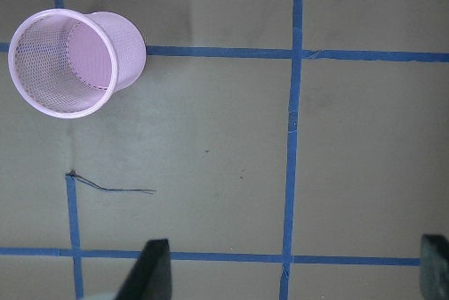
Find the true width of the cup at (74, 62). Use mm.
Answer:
119 millimetres
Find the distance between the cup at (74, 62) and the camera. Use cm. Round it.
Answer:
43 centimetres
